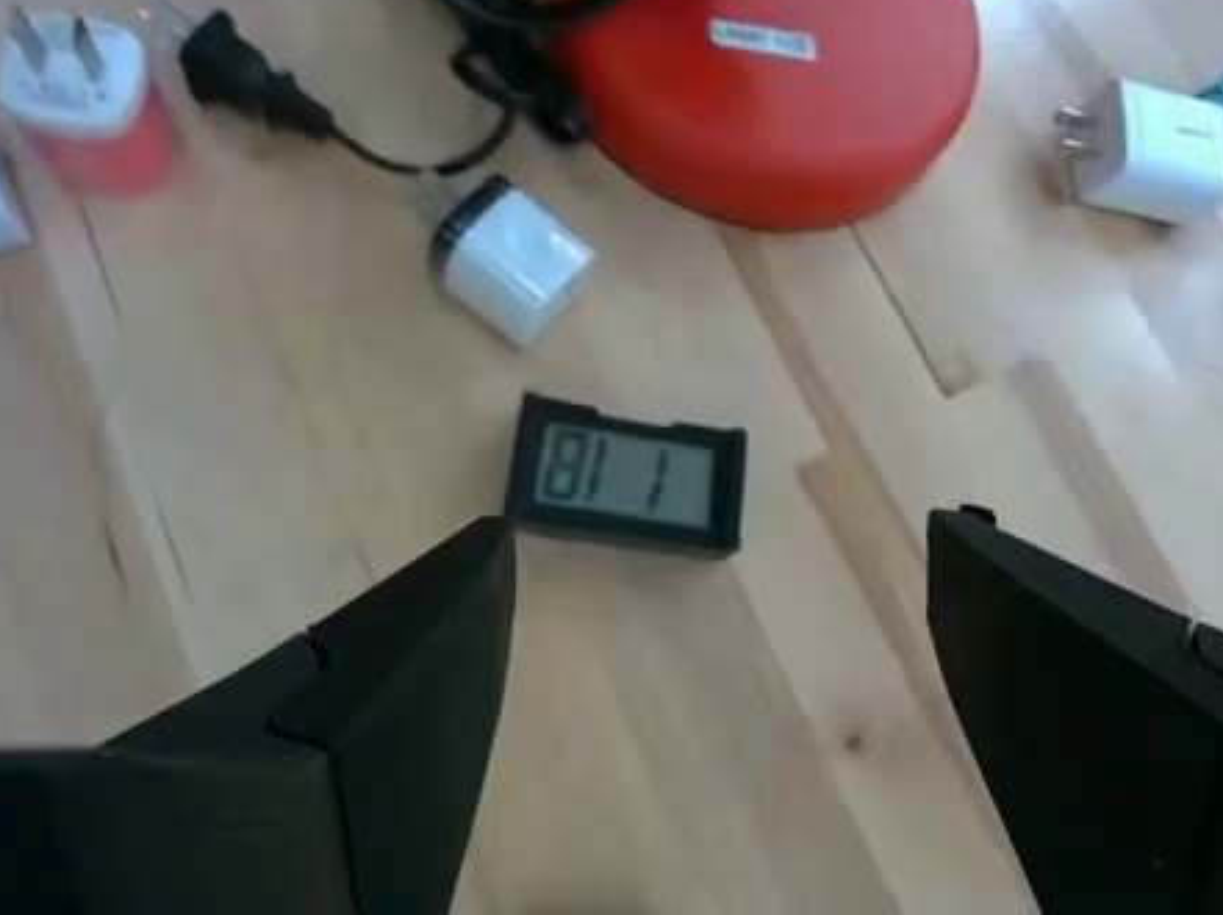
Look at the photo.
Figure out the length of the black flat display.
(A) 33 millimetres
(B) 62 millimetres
(B) 62 millimetres
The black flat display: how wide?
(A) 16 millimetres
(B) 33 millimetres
(B) 33 millimetres
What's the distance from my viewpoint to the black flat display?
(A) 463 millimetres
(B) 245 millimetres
(B) 245 millimetres
